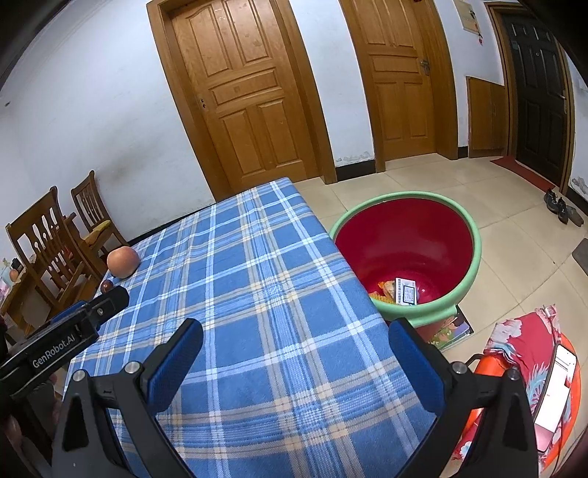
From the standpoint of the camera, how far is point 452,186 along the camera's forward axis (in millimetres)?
1326

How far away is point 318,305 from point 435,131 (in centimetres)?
241.0

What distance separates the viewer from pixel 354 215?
1.287 ft

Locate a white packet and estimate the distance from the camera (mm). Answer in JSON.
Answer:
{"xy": [405, 291], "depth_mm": 448}

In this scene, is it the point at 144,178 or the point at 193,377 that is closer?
the point at 193,377

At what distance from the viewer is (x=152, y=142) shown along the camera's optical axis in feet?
4.190

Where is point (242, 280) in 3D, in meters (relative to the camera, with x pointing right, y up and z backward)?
(-0.071, -0.034, -0.297)

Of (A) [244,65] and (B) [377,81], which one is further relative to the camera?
(B) [377,81]

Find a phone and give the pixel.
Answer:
[551, 386]

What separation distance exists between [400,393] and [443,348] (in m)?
0.350

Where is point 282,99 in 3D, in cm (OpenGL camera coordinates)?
(-9.5, 121.3, -144.5)

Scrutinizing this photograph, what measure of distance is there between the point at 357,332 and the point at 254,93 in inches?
71.54

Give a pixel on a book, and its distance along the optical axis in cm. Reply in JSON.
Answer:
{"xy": [451, 328], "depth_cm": 40.5}

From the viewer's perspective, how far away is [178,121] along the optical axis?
1.238 meters

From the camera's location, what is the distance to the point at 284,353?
20.3cm

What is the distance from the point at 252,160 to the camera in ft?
5.737

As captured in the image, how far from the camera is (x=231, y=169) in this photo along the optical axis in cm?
176.4

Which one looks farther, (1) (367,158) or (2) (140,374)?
(1) (367,158)

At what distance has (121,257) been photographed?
0.368 meters

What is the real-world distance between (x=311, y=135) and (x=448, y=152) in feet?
4.556
